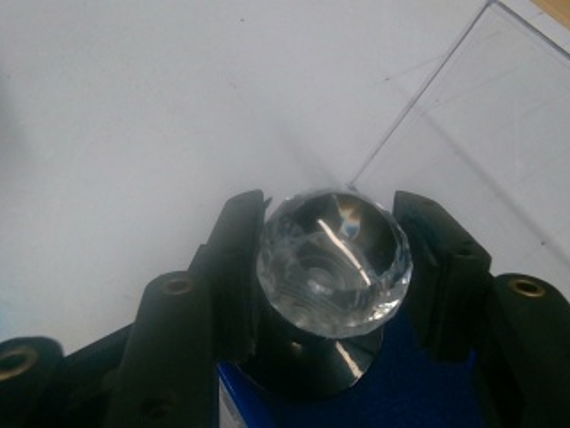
| the spot at pixel (456, 407) distance to camera | 129 millimetres |
| depth gap the spot at pixel (109, 106) vs the spot at pixel (561, 286) | 26 millimetres |
| deeper object, the spot at pixel (428, 325) vs the spot at pixel (134, 41) | The spot at pixel (134, 41) |
